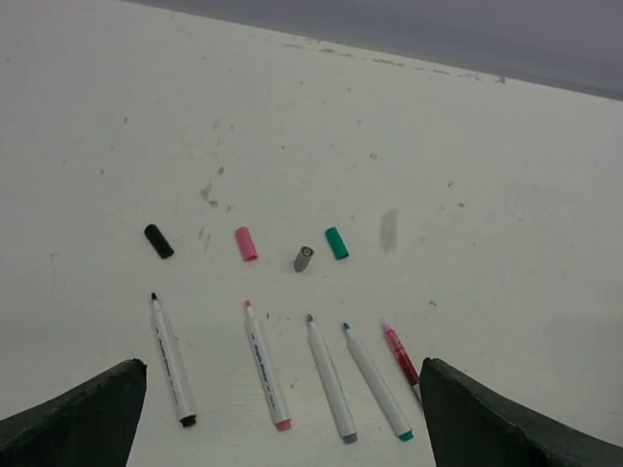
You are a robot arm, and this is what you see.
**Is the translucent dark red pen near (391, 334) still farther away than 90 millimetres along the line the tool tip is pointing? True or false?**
true

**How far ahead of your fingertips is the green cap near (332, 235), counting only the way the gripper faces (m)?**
0.252 metres

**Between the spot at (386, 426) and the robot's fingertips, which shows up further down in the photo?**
the spot at (386, 426)

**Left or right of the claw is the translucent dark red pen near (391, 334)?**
right

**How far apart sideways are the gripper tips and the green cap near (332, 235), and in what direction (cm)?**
right: 2.7 centimetres

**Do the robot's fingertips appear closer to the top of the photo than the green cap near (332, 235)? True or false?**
false

